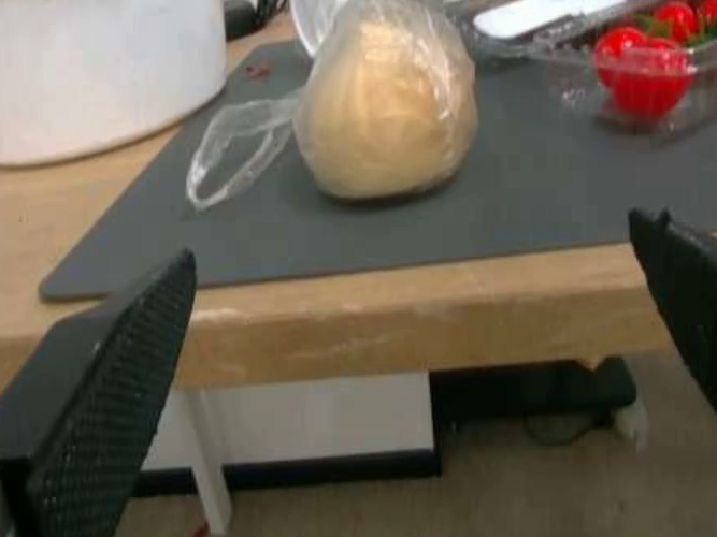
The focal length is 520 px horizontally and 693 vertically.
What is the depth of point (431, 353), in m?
0.181
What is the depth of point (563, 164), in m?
0.239
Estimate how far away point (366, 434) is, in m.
1.079
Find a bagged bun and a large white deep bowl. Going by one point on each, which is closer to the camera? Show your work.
Bagged bun: at (385, 122), depth ≈ 21.3 cm
Large white deep bowl: at (70, 58), depth ≈ 31.8 cm
Compare the depths: 21.3 < 31.8
Closer to the camera: bagged bun
